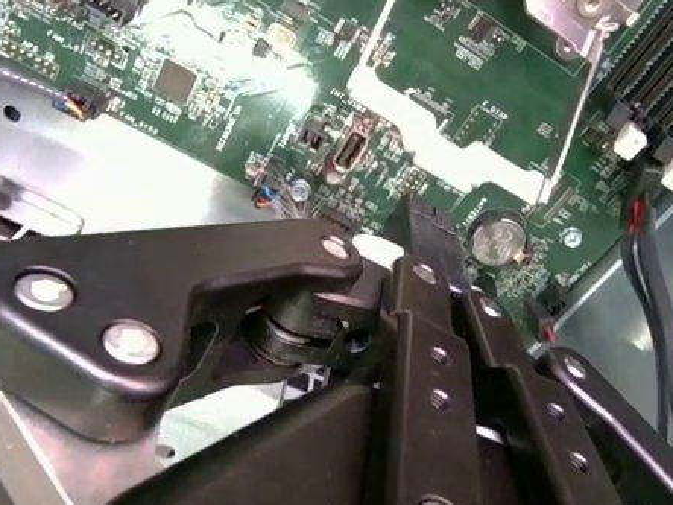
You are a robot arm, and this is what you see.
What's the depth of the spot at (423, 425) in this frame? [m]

0.076

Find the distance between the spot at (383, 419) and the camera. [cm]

7.8

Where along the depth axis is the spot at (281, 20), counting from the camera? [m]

0.187

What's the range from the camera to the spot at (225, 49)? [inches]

7.6

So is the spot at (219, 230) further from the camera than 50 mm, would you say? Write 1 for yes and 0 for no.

1

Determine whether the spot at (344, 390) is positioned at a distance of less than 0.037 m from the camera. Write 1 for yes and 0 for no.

0

